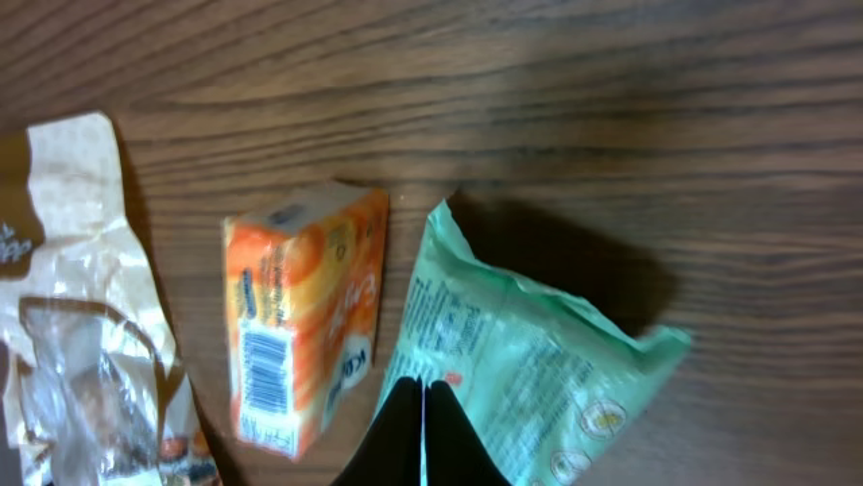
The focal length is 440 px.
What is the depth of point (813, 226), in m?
0.113
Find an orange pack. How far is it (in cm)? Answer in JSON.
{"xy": [304, 245], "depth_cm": 10.6}
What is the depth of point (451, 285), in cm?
12.6
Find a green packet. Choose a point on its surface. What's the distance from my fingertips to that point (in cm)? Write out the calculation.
Where the fingertips would meet: at (426, 401), depth: about 9.5 cm
Green packet: at (553, 378), depth: about 12.2 cm
Ahead = object depth - fingertip depth = 12.2 - 9.5 = 2.7 cm
Right of the fingertips: about 3.5 cm
Down from the fingertips: about 0.4 cm
Distance = sqrt(ahead^2 + right^2 + down^2) = sqrt(2.7^2 + 3.5^2 + 0.4^2) = 4.4 cm
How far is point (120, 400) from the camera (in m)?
0.205
